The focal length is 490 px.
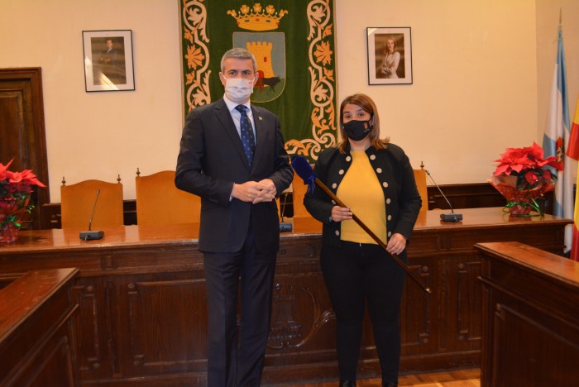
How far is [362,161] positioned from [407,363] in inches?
48.5

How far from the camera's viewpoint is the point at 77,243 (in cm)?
251

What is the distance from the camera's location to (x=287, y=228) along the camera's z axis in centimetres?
266

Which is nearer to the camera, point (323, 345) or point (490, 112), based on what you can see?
point (323, 345)

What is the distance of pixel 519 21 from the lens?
5.01 meters

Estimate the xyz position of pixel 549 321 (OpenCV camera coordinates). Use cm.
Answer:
(76, 38, 145)

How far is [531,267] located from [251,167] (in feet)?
3.52

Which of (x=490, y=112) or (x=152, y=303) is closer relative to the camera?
(x=152, y=303)

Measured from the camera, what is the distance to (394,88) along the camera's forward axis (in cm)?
495

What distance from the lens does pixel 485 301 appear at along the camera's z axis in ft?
6.04

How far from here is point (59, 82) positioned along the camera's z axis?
4.63m

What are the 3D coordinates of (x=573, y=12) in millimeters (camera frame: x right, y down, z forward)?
(2468, -1570, 4277)

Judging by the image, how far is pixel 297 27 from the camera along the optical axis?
476cm

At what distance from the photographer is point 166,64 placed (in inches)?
186

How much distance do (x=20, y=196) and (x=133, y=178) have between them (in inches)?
84.9

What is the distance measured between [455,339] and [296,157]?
4.87 ft

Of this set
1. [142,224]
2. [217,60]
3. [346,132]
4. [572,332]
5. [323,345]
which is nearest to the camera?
[572,332]

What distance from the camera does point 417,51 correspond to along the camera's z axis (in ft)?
16.2

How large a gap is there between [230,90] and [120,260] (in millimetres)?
1076

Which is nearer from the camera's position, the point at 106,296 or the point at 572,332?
the point at 572,332

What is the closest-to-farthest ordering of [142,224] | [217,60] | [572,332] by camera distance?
[572,332] < [142,224] < [217,60]

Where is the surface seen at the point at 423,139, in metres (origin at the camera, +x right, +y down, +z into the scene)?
(1.36, -0.55, 5.02)

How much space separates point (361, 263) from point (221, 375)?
0.73m
